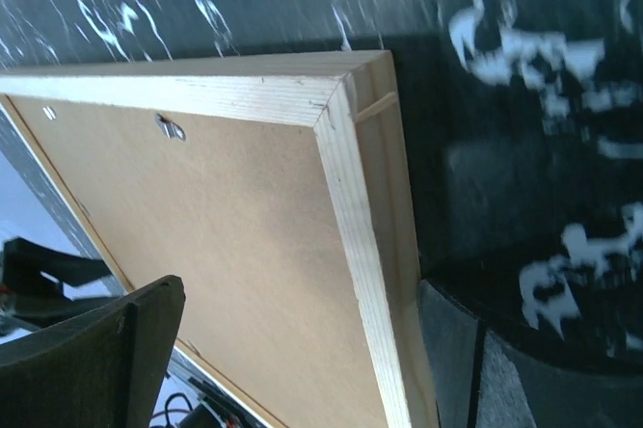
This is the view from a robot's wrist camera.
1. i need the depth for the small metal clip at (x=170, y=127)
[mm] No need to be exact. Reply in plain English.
The distance between the lens and the small metal clip at (x=170, y=127) is 198 mm.
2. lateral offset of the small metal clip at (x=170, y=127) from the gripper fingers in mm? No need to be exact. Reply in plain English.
The lateral offset of the small metal clip at (x=170, y=127) from the gripper fingertips is 62 mm left.
